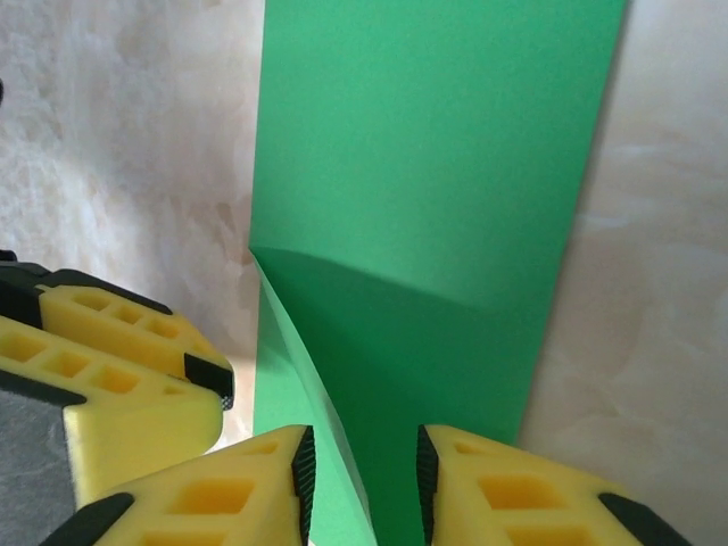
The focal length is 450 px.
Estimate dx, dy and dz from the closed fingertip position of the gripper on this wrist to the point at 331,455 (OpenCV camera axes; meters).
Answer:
(-0.011, 0.019, 0.042)

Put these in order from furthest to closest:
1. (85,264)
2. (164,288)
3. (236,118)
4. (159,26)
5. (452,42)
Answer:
(85,264) → (164,288) → (159,26) → (236,118) → (452,42)

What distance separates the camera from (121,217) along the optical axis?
0.224m

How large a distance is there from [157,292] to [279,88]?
4.77 inches

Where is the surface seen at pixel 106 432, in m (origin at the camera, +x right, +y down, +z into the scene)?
(-0.058, 0.035, 0.100)

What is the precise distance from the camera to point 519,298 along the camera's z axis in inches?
3.62

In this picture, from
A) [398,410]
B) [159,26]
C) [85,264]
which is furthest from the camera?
[85,264]

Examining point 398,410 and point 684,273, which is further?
point 398,410

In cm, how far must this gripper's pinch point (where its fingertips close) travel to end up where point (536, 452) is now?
3.6

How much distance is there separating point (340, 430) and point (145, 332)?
68 mm

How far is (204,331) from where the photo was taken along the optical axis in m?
0.183

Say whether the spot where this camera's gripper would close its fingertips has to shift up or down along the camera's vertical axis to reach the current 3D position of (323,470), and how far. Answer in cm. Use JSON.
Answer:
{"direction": "down", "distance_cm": 2.5}

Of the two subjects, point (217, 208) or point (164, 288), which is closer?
point (217, 208)

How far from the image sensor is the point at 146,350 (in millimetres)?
137

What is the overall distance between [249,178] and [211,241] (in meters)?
0.035

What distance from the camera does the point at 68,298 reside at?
0.450 feet

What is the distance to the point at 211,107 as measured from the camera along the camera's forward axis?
15.7 cm

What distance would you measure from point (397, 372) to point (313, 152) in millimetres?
65

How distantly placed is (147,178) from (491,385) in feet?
0.569

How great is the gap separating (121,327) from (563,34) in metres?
0.137

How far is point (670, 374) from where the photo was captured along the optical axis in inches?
2.99

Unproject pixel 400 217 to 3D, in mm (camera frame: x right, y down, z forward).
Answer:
(9, -15, 109)

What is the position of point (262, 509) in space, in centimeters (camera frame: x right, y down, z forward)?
(-1.4, 3.2, 6.1)

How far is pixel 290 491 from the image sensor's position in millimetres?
70

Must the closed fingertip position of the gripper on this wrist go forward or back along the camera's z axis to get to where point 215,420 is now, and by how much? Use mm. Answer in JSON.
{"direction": "forward", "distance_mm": 31}

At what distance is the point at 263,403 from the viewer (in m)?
0.160

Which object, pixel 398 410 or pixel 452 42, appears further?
pixel 398 410
